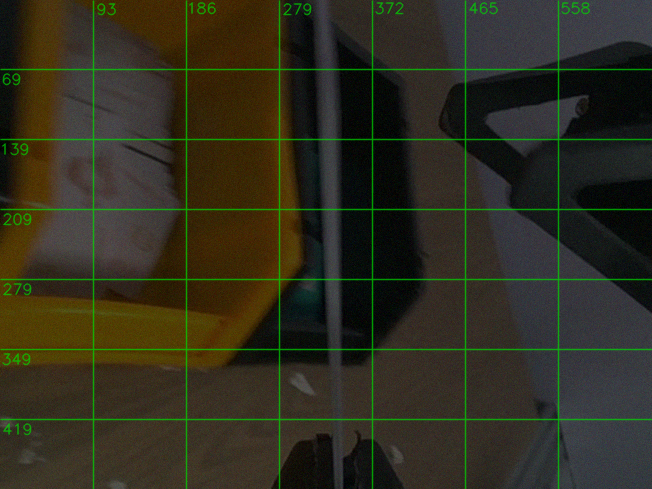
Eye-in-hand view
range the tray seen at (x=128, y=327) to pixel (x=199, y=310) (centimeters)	5.0
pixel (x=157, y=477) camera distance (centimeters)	26.6
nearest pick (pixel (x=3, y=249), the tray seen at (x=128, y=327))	pixel (x=3, y=249)
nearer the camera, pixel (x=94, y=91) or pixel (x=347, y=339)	pixel (x=94, y=91)
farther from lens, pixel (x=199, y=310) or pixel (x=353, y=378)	pixel (x=353, y=378)
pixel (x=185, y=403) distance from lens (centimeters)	28.8
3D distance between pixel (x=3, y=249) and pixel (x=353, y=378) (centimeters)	28.3
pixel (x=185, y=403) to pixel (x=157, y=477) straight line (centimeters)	3.7
